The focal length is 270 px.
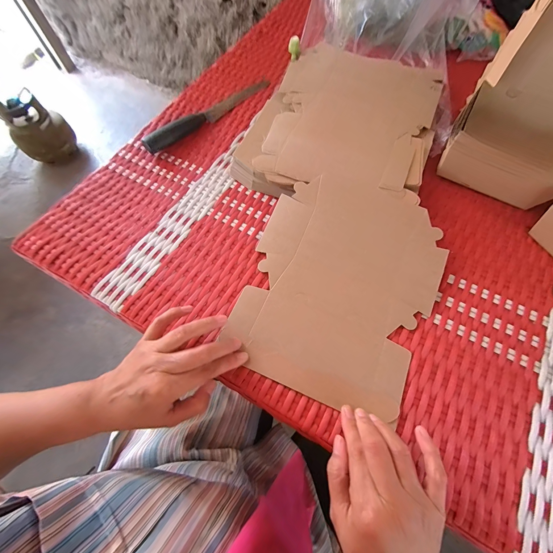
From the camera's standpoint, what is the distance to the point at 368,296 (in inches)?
12.31

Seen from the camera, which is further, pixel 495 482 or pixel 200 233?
pixel 200 233

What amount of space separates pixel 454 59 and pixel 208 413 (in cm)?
76.5

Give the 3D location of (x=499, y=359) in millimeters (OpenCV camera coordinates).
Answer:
(237, 88, 288)

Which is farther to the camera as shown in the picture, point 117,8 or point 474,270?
point 117,8

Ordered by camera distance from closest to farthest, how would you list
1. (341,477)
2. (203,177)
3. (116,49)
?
1. (341,477)
2. (203,177)
3. (116,49)

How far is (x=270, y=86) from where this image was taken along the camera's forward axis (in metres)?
0.488

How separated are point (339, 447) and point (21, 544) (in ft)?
0.750

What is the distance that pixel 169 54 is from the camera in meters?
1.519

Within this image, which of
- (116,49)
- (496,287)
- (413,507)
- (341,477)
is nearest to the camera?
(413,507)

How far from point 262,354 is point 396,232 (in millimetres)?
215

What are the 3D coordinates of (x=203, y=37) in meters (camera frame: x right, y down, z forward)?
(-0.362, -1.188, 1.350)

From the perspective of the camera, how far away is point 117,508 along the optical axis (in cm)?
21.3

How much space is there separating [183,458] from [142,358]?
0.213 metres

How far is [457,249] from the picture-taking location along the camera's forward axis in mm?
345

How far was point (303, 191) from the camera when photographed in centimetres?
35.6

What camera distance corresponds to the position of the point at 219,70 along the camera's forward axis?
1.662 ft

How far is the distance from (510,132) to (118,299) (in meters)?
0.544

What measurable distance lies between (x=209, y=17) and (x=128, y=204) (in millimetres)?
1416

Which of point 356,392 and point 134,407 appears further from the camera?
point 356,392

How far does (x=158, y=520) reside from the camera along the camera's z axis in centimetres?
22.0

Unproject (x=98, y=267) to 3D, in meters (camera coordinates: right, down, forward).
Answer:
(-0.217, -0.011, 0.331)

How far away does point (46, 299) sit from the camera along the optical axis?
1070 millimetres
